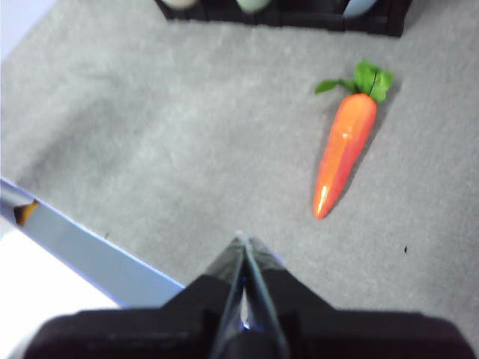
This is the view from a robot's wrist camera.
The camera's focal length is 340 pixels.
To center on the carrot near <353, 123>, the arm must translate right.
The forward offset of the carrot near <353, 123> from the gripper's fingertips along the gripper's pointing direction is 9.1 in.
